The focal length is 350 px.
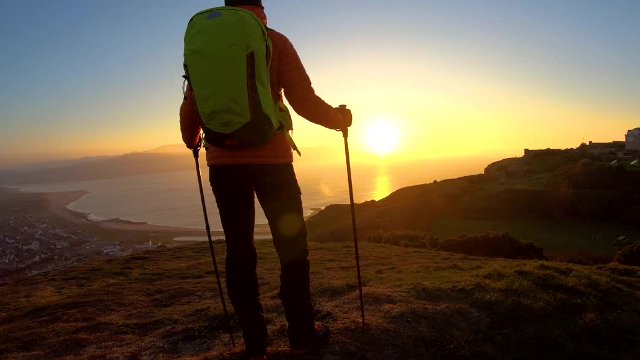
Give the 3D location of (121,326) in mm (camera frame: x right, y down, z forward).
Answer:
(-2608, 1934, 4980)

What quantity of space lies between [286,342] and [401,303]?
166 centimetres

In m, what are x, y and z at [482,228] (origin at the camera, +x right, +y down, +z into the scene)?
(12.17, 3.60, 25.89)

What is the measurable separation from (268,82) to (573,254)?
19021mm

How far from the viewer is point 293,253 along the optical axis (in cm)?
295

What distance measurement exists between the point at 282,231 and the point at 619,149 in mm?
65326

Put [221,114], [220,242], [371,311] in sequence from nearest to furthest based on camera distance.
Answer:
1. [221,114]
2. [371,311]
3. [220,242]

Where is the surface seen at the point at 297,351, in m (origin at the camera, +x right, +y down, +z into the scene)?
(-0.18, 1.48, 3.16)

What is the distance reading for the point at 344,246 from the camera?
1591 cm

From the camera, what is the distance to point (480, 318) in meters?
4.17

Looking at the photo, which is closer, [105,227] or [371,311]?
[371,311]

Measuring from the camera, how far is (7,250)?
1363 inches

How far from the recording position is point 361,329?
12.1 feet

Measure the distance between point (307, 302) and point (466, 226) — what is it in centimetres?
2658

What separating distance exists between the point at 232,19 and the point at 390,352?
3.13 metres

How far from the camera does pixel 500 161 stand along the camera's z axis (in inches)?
2074

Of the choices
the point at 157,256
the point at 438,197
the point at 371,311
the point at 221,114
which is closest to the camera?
the point at 221,114

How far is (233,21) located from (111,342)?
3891 mm

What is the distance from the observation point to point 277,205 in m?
2.85

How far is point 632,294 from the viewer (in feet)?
17.9

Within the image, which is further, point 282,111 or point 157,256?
point 157,256

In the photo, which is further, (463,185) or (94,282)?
(463,185)

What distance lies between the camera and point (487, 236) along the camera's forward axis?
1485 centimetres
